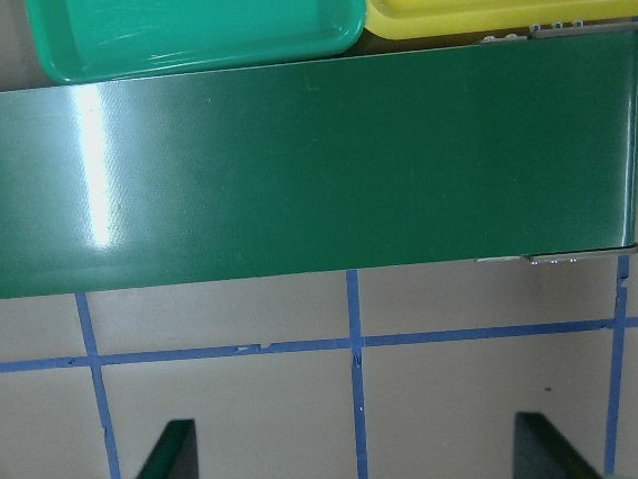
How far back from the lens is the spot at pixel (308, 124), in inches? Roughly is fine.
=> 14 in
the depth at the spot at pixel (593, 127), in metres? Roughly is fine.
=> 0.36 m
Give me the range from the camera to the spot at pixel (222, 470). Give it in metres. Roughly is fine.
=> 0.52 m
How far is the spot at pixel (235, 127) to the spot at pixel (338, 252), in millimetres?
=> 116 mm
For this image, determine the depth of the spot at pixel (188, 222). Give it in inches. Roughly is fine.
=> 15 in
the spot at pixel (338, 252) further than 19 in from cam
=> nope
